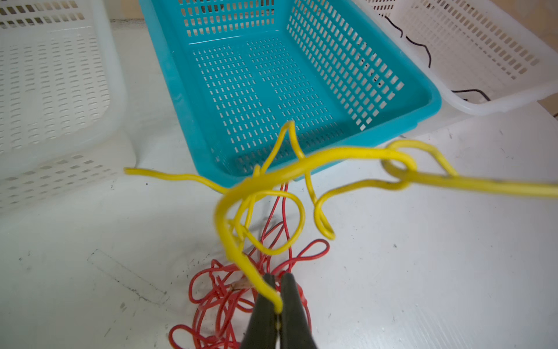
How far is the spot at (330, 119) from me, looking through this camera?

about 31.4 centimeters

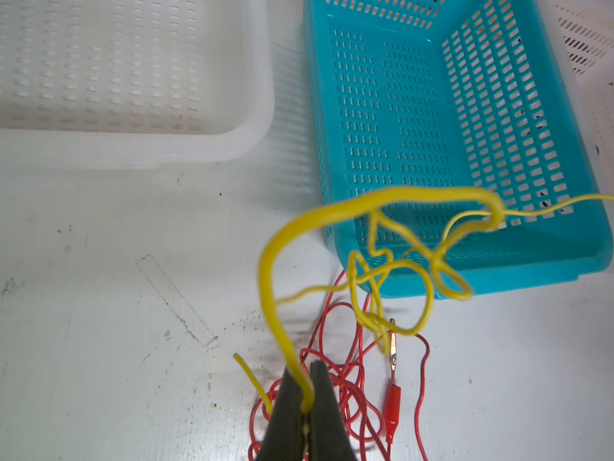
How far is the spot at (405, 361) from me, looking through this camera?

about 25.5 centimeters

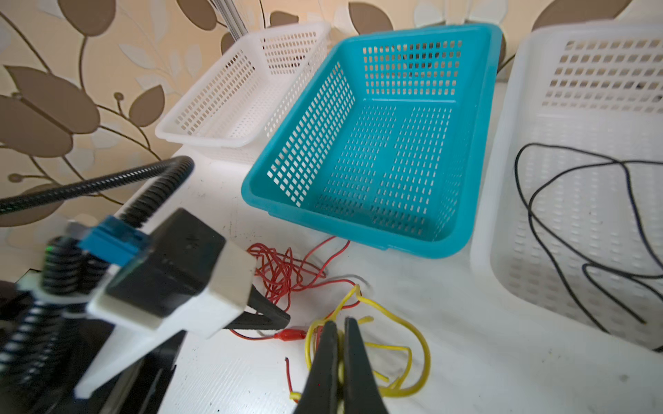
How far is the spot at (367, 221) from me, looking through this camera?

about 33.8 centimeters

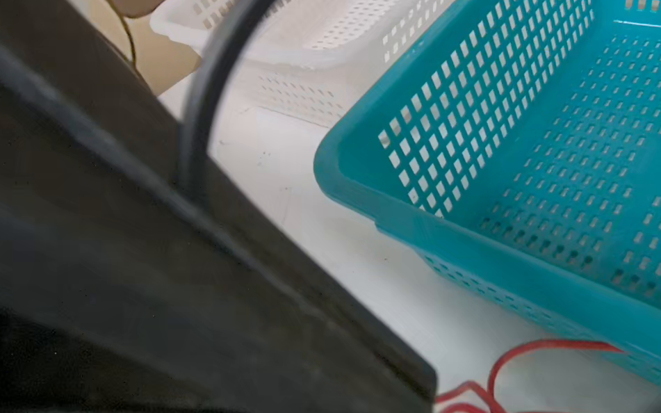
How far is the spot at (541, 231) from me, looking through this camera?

about 28.4 centimeters

